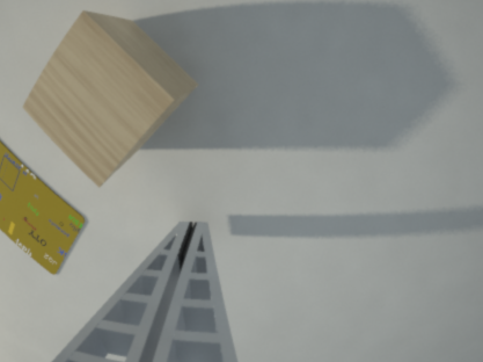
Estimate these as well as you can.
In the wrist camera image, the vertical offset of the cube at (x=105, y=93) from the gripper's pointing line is 5.7 centimeters up.
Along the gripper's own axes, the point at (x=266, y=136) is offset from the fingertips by 2.8 centimeters to the right, 3.7 centimeters up and 0.5 centimeters forward.
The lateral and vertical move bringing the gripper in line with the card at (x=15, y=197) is 9.6 centimeters to the left and 0.7 centimeters up.
